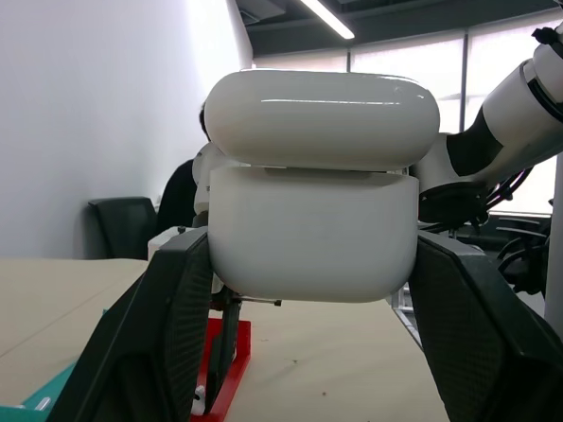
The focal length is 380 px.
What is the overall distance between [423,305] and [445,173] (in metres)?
0.276

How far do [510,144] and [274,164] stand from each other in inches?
11.42

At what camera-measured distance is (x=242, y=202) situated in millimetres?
86

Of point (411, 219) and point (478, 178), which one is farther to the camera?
point (478, 178)

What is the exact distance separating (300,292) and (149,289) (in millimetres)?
34

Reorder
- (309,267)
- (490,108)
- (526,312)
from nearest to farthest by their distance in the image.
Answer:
1. (526,312)
2. (309,267)
3. (490,108)

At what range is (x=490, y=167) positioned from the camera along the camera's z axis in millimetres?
318

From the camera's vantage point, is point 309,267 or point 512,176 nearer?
point 309,267

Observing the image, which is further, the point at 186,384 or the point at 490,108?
the point at 490,108

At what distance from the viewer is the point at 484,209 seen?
350 millimetres

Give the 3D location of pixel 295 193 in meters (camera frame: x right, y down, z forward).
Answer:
(0.003, -0.004, 0.086)

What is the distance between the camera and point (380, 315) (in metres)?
0.505

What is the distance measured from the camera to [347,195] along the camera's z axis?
0.279ft

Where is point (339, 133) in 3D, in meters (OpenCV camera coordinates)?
(0.012, -0.016, 0.076)

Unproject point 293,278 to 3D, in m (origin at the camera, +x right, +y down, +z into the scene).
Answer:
(0.003, 0.016, 0.085)

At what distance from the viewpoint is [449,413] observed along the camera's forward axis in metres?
0.074

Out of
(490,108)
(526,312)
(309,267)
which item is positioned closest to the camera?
(526,312)

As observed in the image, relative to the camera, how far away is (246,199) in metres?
0.086

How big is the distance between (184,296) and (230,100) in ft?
0.131

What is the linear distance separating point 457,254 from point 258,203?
4.4cm

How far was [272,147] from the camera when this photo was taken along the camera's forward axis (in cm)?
7.8

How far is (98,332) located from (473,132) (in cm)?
33.5

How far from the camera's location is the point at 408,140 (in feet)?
0.250
